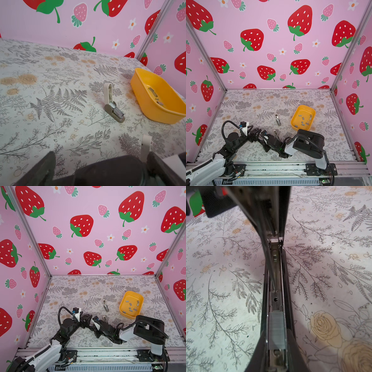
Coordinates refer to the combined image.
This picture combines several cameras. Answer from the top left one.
Query: In order to align with the tray @ [147, 103], should the arm translate left or right? Reply in plain English.
Result: Right, that's it.
Query: how much further does the gripper need to advance to be level with the small beige stapler @ [112, 106]
(in cm) Reply in plain English.
Result: Approx. 19 centimetres.
Query: Find the left/right offset of the small beige stapler @ [112, 106] relative to the tips of the gripper. (in cm) Reply in plain English.
Result: Roughly 3 centimetres to the right for the small beige stapler @ [112, 106].
Query: What is the depth gap between the gripper fingertips and the tray @ [147, 103], along the approach direction only? (in cm) Reply in plain English.
Result: 23 centimetres forward.
